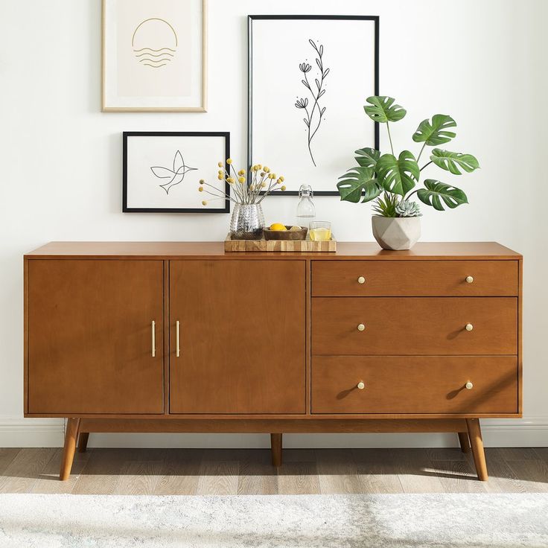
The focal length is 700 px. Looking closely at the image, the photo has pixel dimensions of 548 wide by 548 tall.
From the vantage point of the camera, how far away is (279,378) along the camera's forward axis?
2.49 metres

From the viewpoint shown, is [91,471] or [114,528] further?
[91,471]

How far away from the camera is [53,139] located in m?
2.80

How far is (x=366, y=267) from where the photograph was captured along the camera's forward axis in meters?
2.45

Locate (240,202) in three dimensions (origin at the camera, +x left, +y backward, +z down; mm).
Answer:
(130, -2729, -281)

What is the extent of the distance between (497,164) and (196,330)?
139 cm

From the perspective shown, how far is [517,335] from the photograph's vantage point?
2.47 meters

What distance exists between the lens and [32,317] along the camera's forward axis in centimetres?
247

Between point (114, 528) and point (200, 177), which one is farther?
point (200, 177)

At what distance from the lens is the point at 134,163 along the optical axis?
2811 mm

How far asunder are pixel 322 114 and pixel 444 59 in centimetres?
53

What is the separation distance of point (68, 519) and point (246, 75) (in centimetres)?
177

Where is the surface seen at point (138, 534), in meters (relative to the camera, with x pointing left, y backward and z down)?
(0.42, -2.19, 0.82)

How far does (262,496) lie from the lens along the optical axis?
8.05 feet

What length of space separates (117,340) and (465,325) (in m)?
1.24

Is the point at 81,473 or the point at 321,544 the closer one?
the point at 321,544

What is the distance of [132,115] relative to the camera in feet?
9.20

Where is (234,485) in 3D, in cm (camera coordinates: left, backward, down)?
(14, -256, 78)

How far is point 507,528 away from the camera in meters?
2.22

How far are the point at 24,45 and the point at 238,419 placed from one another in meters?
1.69

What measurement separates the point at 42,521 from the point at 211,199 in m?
1.34
